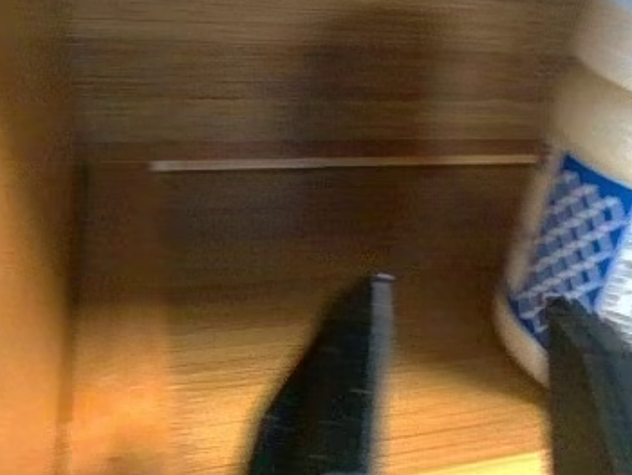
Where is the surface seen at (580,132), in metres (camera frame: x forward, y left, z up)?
(0.160, -0.062, 0.025)

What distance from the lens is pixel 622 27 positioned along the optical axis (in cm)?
14.6

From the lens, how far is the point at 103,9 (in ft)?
0.800

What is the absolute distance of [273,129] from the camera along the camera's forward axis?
0.923ft

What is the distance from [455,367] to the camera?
19.4 cm

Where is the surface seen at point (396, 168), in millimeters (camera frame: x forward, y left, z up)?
(286, -33, 28)

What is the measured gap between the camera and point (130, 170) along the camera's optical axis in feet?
0.878

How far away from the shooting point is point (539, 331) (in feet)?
0.605

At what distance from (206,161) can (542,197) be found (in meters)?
0.142

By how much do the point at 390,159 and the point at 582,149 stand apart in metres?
0.136

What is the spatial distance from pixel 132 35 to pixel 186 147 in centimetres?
4.6

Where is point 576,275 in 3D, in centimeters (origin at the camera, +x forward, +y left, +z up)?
(17.0, -6.5, -0.9)

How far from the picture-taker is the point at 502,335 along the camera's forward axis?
0.660ft

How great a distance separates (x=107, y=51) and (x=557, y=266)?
16.7 centimetres

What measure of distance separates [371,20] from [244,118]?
60mm

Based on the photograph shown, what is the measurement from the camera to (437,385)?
189 mm

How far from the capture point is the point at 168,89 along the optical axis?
264 mm
